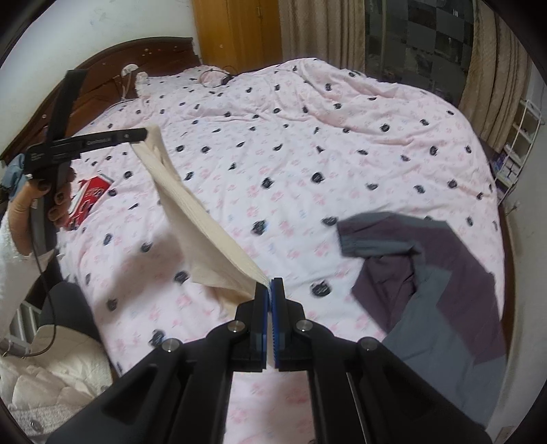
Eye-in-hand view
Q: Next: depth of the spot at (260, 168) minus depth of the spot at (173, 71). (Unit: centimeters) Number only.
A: -65
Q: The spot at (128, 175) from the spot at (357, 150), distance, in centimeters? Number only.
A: 71
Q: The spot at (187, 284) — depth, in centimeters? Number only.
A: 33
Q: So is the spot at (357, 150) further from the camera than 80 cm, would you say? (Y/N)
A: N
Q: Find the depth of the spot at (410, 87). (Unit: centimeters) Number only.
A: 50
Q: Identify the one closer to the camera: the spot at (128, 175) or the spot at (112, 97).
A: spot at (128, 175)
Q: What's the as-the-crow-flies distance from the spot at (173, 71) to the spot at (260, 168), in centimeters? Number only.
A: 144
